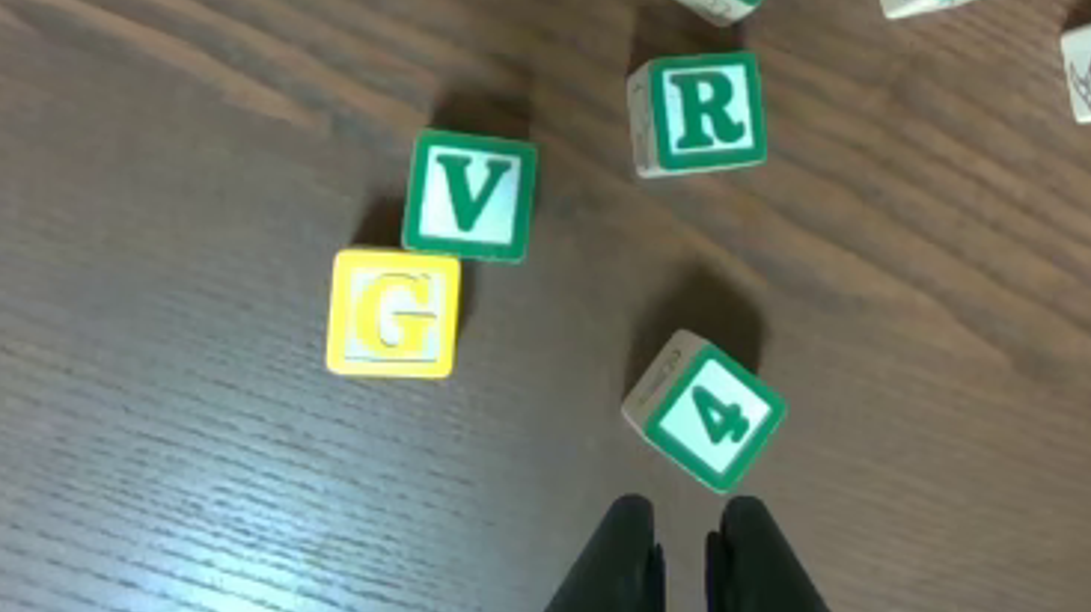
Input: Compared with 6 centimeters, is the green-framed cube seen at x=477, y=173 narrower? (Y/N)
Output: Y.
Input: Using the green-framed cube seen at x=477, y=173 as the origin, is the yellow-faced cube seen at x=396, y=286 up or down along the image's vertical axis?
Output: Down.
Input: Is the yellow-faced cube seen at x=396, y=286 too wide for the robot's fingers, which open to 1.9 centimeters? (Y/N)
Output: Y.
